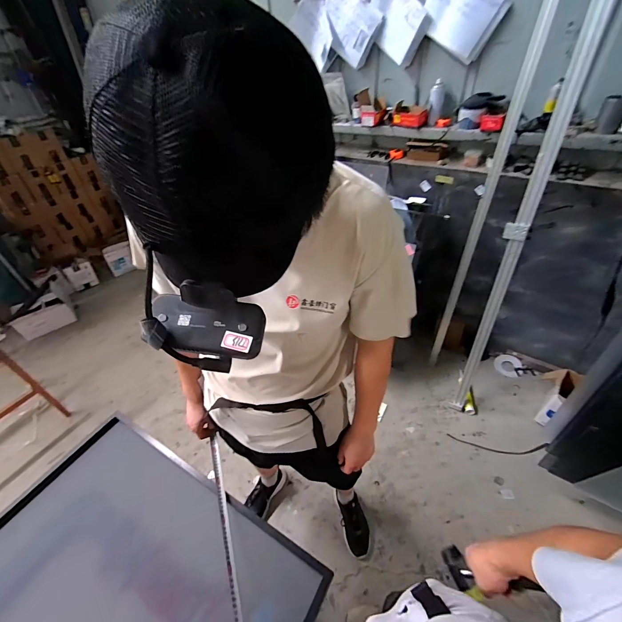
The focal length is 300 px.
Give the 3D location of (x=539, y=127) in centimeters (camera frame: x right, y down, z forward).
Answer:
(96.0, -77.0, 127.6)

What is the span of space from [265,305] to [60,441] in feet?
6.709

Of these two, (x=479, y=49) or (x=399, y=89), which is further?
(x=399, y=89)

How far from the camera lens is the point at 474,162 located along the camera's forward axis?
152.1 cm

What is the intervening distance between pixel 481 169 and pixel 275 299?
1520mm

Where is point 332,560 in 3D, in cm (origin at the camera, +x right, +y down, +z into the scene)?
(8.9, 101.0, 122.9)

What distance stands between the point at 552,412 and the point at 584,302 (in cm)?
57.9

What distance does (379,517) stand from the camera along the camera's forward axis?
1.373 m

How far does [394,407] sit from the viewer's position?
173.5 cm

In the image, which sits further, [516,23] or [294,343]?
[516,23]

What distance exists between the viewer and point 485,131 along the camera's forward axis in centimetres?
139.6

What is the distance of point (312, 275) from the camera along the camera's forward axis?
504 millimetres

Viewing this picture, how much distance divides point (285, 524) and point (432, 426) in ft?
2.938

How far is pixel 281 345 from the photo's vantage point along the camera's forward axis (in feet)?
1.915

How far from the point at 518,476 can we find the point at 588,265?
3.430 feet

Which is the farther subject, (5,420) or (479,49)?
(5,420)

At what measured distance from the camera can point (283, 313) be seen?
534mm

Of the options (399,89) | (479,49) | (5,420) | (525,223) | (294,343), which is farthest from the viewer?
(5,420)

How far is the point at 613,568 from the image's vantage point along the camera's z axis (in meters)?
0.195

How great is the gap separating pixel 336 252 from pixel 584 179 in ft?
5.091

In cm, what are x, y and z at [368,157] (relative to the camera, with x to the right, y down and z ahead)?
(34.6, -92.0, 182.6)

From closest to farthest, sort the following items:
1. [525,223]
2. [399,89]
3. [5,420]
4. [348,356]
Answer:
[348,356] < [525,223] < [399,89] < [5,420]

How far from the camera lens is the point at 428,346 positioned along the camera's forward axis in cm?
186.4
